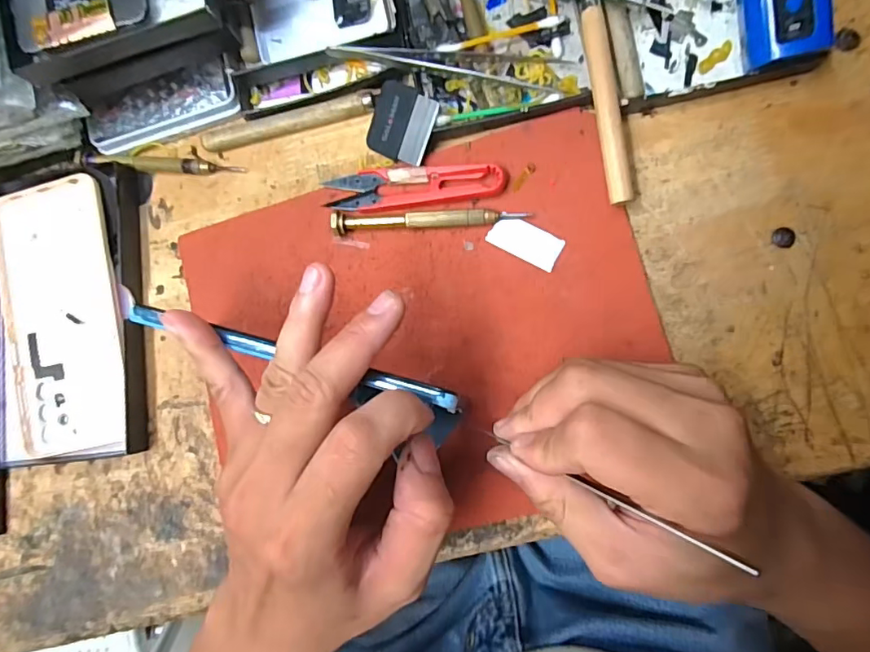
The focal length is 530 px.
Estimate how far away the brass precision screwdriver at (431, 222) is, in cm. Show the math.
Edge pixels: (330, 223), (530, 217)
Physical size across the view ≈ 10.9 cm
Size in the image = √((530 - 330)² + (223 - 217)²) = 200 px
Depth = focal length × physical size / size in the image = 530 × 10.9 / 200 = 28.9 cm
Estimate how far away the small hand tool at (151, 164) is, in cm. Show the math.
Edge pixels: (76, 154), (245, 171)
Physical size across the view ≈ 10.4 cm
Size in the image = √((245 - 76)² + (171 - 154)²) = 170 px
Depth = focal length × physical size / size in the image = 530 × 10.4 / 170 = 32.4 cm
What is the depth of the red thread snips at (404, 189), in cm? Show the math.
Edge pixels: (325, 187), (507, 174)
Physical size across the view ≈ 10.0 cm
Size in the image = √((507 - 325)² + (187 - 174)²) = 182 px
Depth = focal length × physical size / size in the image = 530 × 10.0 / 182 = 29.1 cm
